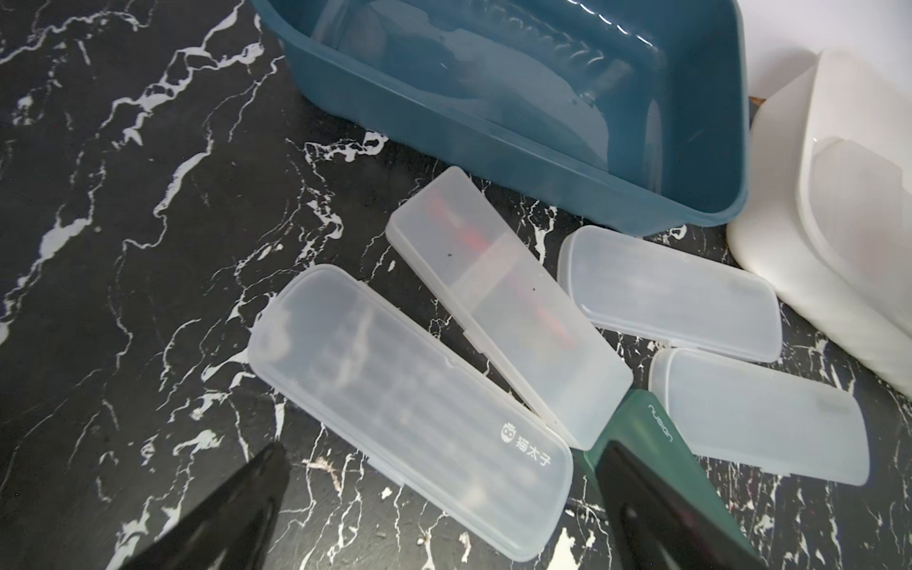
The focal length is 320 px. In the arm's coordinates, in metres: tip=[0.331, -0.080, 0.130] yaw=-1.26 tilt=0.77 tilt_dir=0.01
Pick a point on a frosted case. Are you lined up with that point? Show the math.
Frosted case: at (410, 404)
Spot straight below the gripper: (396, 410)
Gap right in the picture ≈ 0.008 m
Gap up in the picture ≈ 0.004 m
Picture right, in the arm's axes = (cos(yaw), sin(yaw)) = (cos(-1.26), sin(-1.26)) = (0.306, -0.952)
Picture up, in the arm's axes = (-sin(yaw), cos(yaw)) = (0.952, 0.306)
Move = gap right × picture right + gap up × picture up = 0.008 × (0.306, -0.952) + 0.004 × (0.952, 0.306) = (0.006, -0.006) m
New position = tip + move = (0.331, -0.080) + (0.006, -0.006) = (0.337, -0.086) m
Distance to move = √(0.006² + (-0.006)²) = 0.008 m
Lined up (within 0.02 m)? 0.008 < 0.02, so yes
